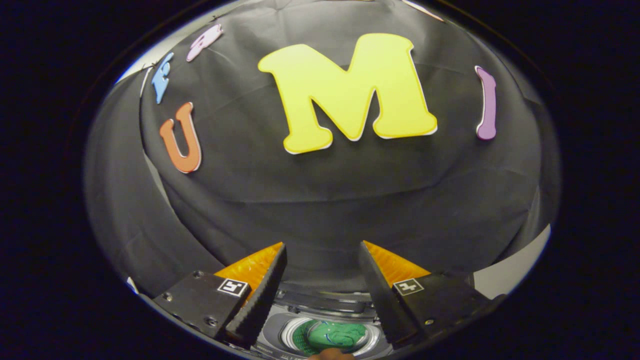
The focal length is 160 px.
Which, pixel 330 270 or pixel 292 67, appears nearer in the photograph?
pixel 292 67

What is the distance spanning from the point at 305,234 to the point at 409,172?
0.430 meters

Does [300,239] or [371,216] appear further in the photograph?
[300,239]

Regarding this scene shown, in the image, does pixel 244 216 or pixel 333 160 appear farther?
pixel 244 216

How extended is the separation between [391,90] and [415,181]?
272 mm

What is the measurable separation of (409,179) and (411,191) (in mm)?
47

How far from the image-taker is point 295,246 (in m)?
0.623

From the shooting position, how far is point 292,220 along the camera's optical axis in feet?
1.759

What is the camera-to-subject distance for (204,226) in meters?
0.697

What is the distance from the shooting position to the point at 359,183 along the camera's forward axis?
0.412m

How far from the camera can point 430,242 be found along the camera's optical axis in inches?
20.23

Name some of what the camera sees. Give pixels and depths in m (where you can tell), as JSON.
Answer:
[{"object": "green clothes", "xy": [337, 334]}, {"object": "washing machine", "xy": [325, 309]}, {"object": "small square marker", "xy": [233, 287], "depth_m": 0.058}]

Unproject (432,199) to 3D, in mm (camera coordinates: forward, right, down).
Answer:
(409, 330, 60)

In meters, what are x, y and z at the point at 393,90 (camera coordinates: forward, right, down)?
(0.262, 0.145, -0.221)

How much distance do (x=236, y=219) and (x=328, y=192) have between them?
0.449 metres

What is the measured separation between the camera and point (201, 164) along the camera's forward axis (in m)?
0.473

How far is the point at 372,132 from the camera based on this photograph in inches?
13.02

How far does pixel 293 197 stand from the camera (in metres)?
0.474
